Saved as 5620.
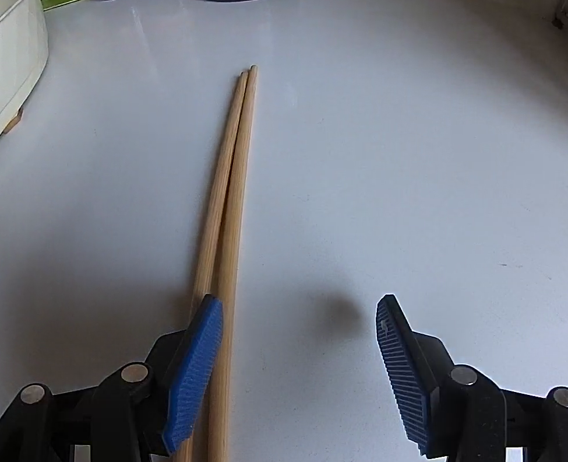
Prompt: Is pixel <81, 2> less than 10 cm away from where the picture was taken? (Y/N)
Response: N

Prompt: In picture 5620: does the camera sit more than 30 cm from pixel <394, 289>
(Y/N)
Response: N

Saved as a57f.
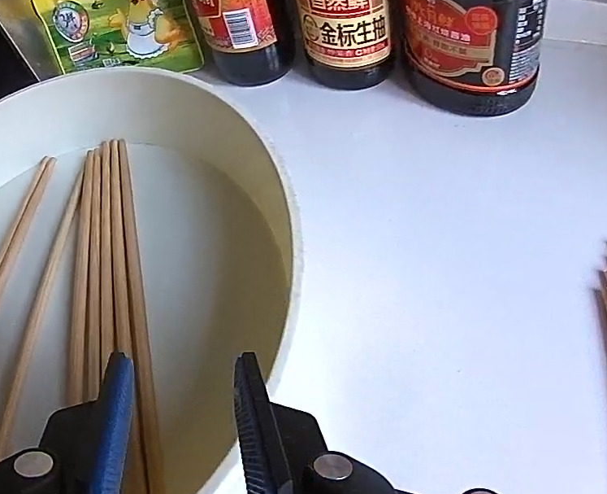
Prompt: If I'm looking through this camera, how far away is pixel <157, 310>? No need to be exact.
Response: approx. 24 cm

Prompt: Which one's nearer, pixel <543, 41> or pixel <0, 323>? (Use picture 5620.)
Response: pixel <0, 323>

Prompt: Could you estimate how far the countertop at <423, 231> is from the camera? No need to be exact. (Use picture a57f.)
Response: approx. 28 cm

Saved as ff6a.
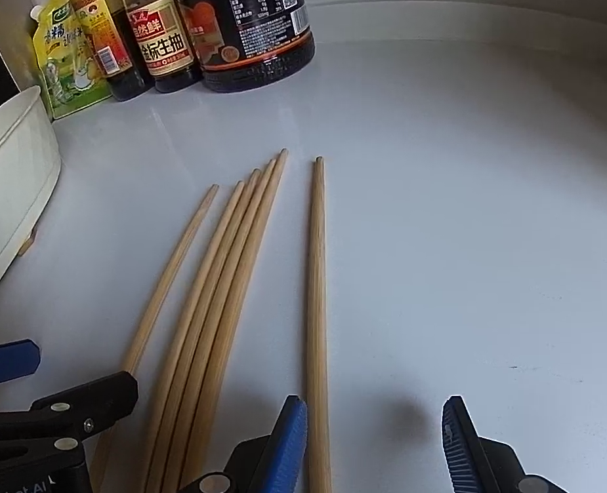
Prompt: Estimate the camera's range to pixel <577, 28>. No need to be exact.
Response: approx. 26 cm

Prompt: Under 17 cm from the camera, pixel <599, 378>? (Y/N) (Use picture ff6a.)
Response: Y

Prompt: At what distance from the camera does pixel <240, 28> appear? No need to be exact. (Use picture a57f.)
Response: approx. 31 cm

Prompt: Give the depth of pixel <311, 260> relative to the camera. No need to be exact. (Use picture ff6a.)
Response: approx. 18 cm

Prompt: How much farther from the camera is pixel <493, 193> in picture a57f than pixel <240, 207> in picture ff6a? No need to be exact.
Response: 8 cm

